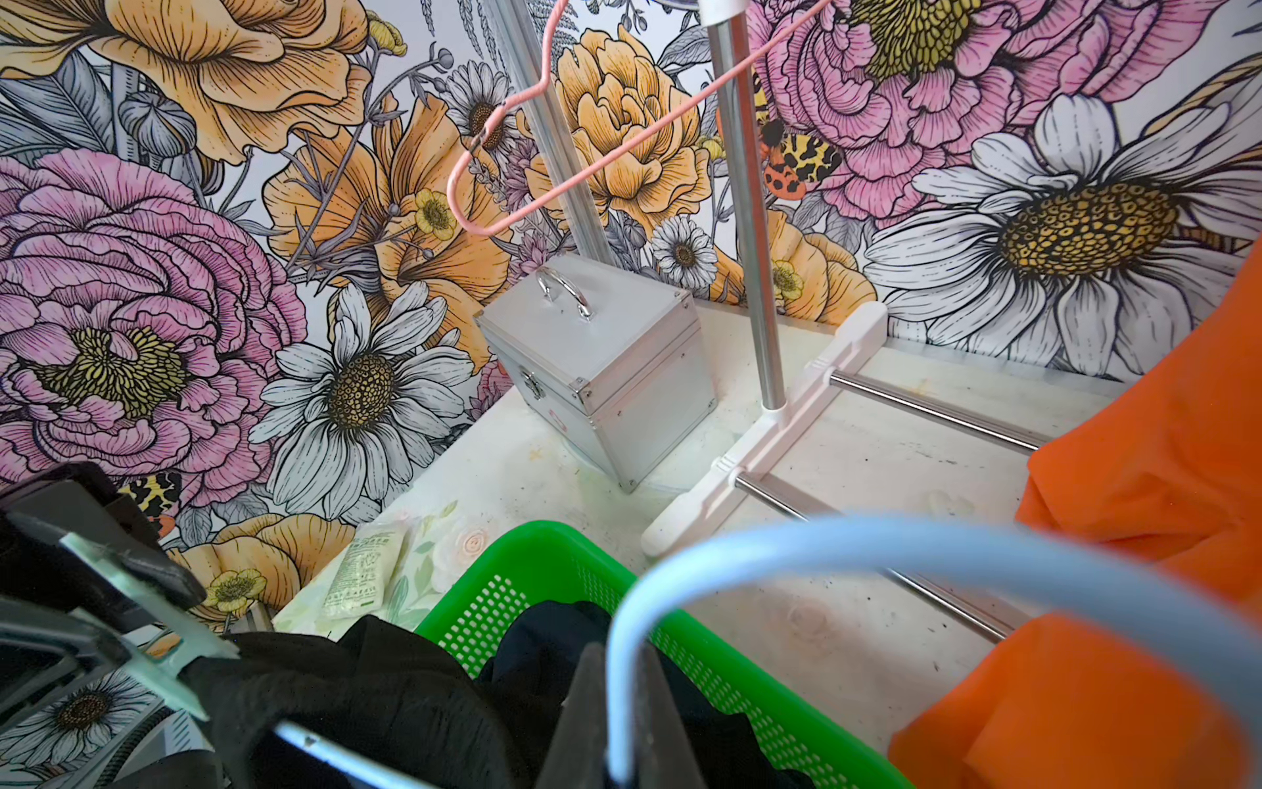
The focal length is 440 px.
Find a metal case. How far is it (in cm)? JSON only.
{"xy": [611, 373], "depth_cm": 42.4}
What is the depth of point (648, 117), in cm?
58.4
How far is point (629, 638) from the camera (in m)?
0.070
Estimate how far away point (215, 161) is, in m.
0.453
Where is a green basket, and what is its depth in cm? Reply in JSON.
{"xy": [541, 563], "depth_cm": 41.5}
